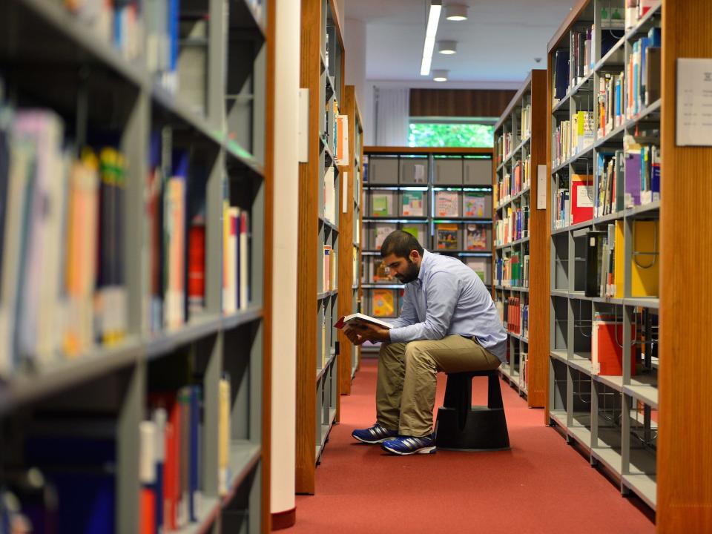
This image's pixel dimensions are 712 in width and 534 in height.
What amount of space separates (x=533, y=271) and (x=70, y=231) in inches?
209

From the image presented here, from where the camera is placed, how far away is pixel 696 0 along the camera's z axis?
296cm

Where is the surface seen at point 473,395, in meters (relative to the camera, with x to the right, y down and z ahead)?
(0.98, 1.07, 6.77)

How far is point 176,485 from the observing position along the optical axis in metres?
1.50

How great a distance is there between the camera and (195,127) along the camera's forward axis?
4.90 feet

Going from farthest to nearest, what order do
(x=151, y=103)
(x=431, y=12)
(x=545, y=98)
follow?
(x=431, y=12) > (x=545, y=98) > (x=151, y=103)

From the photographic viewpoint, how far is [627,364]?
3.57 meters

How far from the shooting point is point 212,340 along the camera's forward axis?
1.74 metres

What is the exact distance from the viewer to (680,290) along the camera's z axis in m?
2.95

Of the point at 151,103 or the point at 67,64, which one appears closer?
the point at 67,64

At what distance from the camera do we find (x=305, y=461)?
3.53 metres

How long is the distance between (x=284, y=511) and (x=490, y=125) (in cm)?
1056

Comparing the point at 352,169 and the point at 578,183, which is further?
the point at 352,169

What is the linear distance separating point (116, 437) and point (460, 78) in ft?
38.4

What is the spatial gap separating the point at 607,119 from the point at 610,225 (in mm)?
557

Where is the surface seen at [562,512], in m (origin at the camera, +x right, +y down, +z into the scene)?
(0.84, 1.00, 3.29)

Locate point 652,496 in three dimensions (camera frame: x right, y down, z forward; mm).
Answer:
(1144, 886, 3129)

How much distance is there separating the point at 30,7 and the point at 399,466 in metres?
3.59

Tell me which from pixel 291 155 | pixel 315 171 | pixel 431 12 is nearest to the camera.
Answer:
pixel 291 155

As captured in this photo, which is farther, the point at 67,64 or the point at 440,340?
the point at 440,340

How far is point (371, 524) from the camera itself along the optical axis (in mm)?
3105

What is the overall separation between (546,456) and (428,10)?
20.1 ft

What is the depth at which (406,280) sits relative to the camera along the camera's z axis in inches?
188
